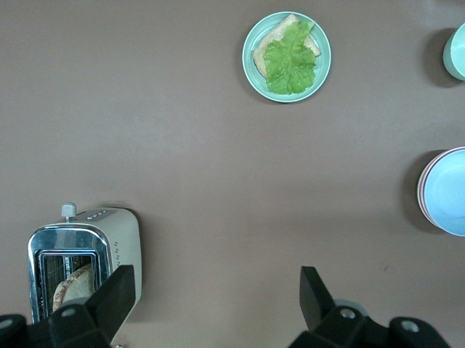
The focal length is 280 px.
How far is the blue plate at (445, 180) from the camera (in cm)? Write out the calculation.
Actual size ≈ 17.3 cm
Edge pixels: (443, 154), (443, 229)
Size in pixels = 229 - 154 = 75 px
Depth = focal length · actual size / size in pixels = 280 · 17.3 / 75 = 64.6 cm
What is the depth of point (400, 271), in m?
0.692
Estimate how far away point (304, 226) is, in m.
0.681
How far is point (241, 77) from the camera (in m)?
0.655
